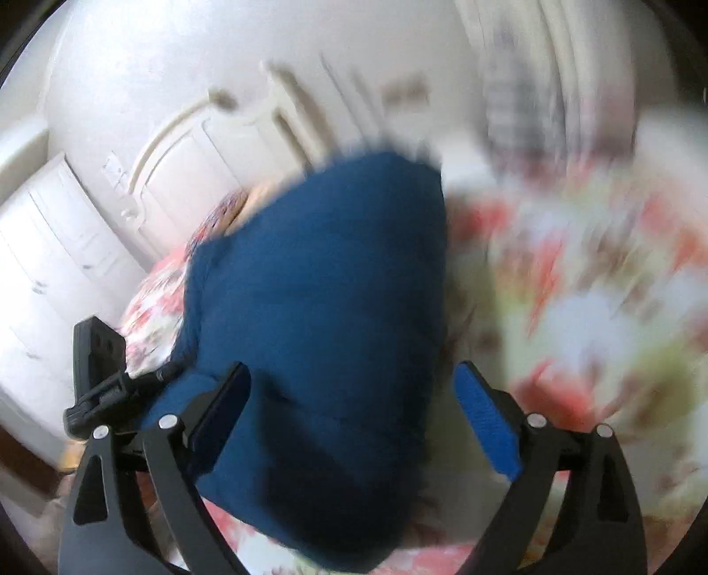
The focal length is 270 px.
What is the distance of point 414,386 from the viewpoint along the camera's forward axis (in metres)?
0.135

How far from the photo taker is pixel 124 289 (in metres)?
1.629

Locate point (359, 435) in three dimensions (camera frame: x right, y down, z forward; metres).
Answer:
(0.001, 0.063, 0.110)

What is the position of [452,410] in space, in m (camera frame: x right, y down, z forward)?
(0.064, 0.079, 0.163)

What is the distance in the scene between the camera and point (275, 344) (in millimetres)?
139

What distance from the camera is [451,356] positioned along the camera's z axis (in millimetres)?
192

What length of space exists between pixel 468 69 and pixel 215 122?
1000mm

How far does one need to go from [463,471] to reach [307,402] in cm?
10.6

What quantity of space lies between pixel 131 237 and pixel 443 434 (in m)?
2.381

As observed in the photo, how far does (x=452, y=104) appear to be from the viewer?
2.471 feet

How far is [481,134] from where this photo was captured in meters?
0.801

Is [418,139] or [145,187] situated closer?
[418,139]

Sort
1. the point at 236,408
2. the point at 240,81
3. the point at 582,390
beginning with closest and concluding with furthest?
the point at 236,408 → the point at 582,390 → the point at 240,81

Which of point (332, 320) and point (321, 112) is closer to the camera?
point (332, 320)

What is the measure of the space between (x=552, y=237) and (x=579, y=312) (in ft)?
0.294

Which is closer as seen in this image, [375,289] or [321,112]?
[375,289]

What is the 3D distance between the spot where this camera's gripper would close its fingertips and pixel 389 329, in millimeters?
27

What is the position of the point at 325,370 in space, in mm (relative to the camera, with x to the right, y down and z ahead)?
(-14, 37, 126)

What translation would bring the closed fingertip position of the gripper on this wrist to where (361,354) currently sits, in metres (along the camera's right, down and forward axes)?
(0.002, -0.006, 0.003)

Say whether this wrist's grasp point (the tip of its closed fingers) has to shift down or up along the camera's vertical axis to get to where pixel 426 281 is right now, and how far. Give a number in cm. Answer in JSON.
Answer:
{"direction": "up", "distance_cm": 4.3}

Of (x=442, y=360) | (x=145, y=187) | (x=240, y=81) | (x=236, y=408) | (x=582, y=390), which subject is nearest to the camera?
(x=236, y=408)

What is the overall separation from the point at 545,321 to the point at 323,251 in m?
0.170

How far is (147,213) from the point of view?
4.476 ft

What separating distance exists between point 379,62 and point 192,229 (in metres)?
1.349

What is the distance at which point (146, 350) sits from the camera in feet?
1.330

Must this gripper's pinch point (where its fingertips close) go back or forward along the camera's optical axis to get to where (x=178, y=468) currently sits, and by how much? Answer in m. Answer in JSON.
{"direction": "back", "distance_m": 0.082}

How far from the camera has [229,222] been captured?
96.0cm
